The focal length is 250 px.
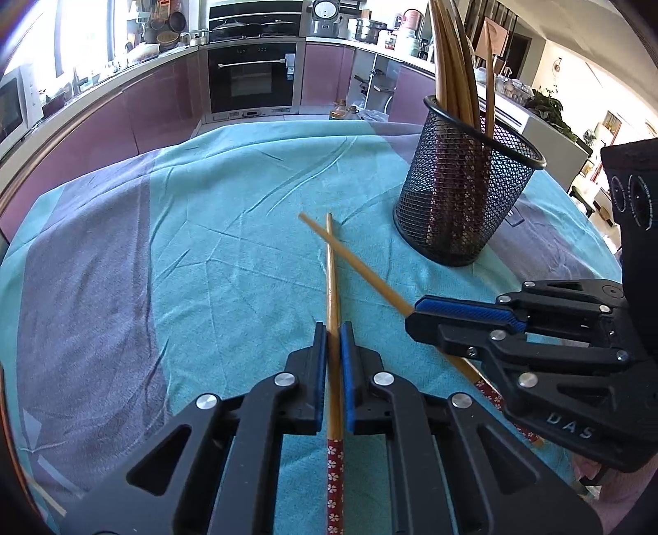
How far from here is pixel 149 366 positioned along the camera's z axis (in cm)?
9.3

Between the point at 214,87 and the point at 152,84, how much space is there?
1.064 meters

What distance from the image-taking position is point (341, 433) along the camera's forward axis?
8.9 cm

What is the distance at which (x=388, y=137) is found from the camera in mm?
259

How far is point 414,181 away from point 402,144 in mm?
141

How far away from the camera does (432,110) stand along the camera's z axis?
10.6 centimetres

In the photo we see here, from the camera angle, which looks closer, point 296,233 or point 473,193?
point 473,193

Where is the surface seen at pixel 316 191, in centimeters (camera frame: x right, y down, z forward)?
(-1.1, -5.6, 18.5)

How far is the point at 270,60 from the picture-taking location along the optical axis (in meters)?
1.492

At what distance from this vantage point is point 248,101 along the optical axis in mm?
1763

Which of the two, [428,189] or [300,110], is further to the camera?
[300,110]

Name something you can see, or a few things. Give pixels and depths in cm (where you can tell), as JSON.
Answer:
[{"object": "teal cloth", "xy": [230, 214], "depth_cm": 16.0}, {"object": "wooden chopstick", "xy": [332, 288], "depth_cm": 13.1}, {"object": "black mesh holder", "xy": [465, 206]}]

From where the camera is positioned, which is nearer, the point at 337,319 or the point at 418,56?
the point at 337,319

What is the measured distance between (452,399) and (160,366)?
0.124 metres

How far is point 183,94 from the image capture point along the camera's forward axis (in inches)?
46.49

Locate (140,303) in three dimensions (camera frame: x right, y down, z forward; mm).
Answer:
(-107, 22, 111)

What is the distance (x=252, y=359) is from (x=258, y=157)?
0.164 m

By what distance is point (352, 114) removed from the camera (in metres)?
1.469
